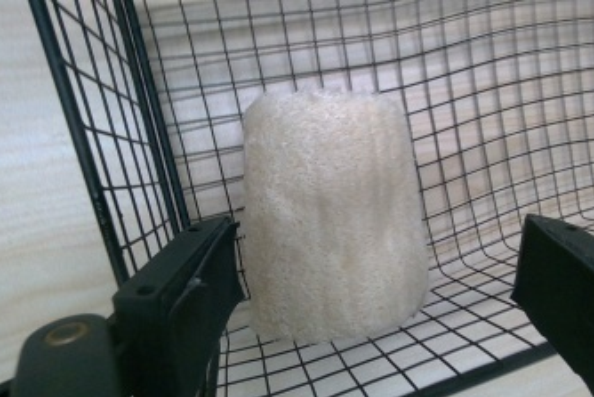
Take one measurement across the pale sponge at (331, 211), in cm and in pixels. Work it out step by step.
Real size ≈ 7.6 cm
Edge pixels: (321, 89), (342, 339)
Size in the image = √((342 - 321)² + (339 - 89)²) = 251 px
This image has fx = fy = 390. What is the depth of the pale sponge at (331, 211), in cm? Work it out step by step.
Distance = focal length × real size / size in the image = 390 × 7.6 / 251 = 11.8 cm
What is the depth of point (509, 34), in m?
0.196
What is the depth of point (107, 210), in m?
0.079
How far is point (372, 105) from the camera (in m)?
0.118
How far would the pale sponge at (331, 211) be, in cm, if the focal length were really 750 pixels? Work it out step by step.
Distance = focal length × real size / size in the image = 750 × 7.6 / 251 = 22.7 cm
